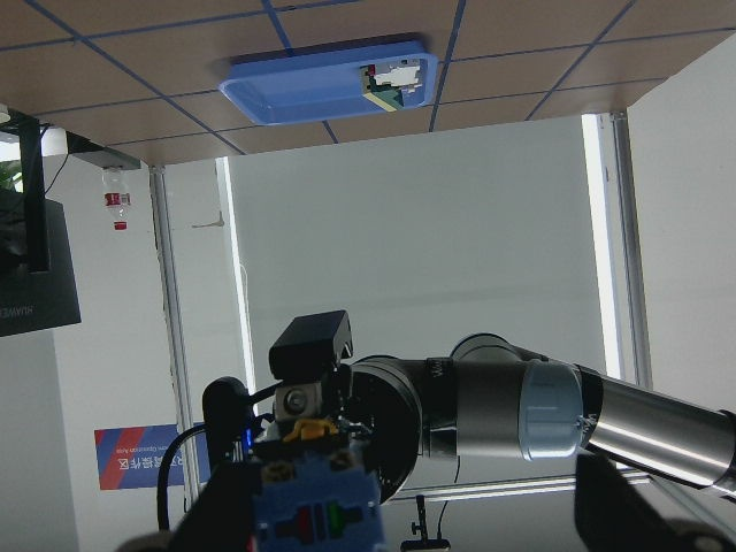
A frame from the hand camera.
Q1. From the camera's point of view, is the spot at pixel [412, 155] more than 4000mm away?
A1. No

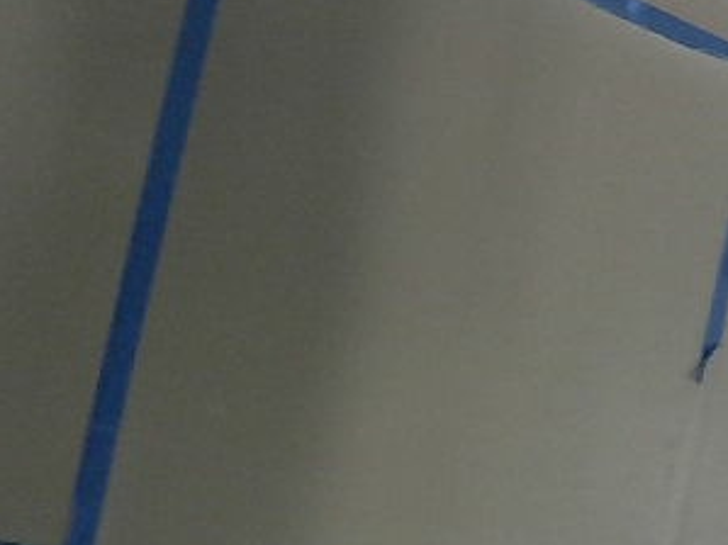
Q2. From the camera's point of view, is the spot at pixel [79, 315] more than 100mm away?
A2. Yes

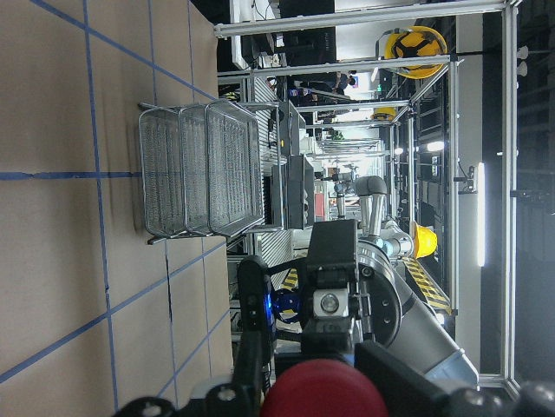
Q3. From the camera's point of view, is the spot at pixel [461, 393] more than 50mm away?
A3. Yes

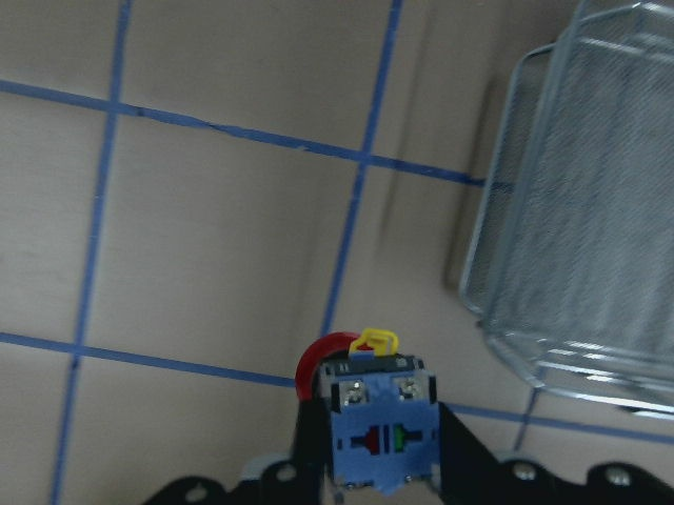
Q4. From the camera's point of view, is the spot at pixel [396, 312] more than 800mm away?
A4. No

